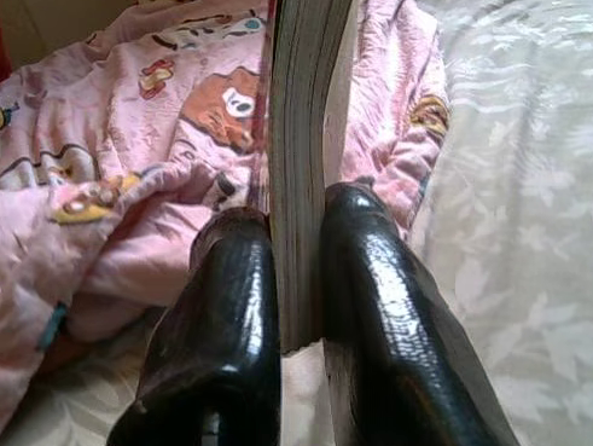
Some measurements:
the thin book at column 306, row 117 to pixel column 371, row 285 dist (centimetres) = 3
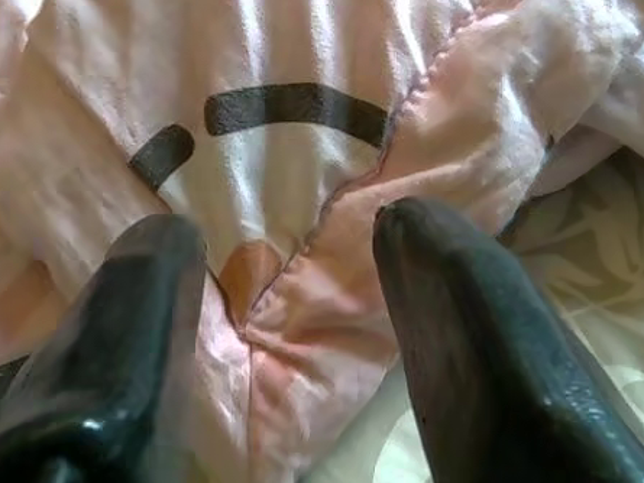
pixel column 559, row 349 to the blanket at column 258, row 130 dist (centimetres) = 11
